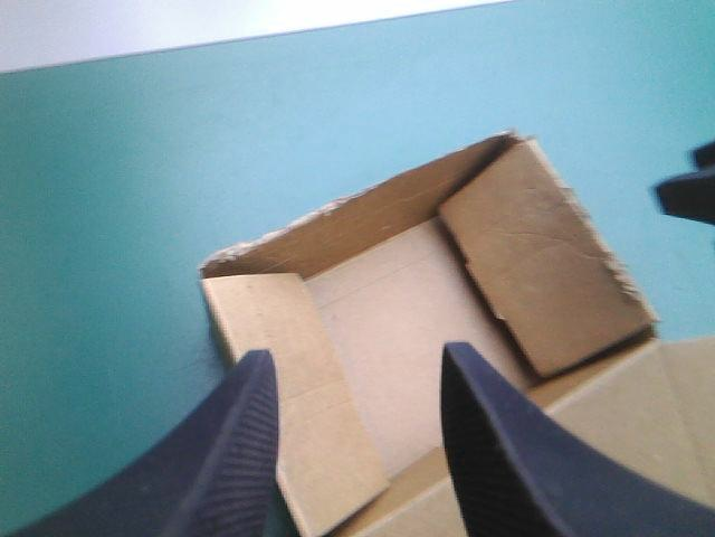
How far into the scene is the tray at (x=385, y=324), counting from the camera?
48.9 cm.
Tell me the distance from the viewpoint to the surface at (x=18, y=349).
44.3 cm.
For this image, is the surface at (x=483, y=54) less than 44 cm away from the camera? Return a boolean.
False
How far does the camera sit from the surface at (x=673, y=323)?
53.1 cm.
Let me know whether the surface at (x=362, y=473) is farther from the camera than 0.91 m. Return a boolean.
False
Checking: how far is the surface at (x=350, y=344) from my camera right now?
47.8 cm.
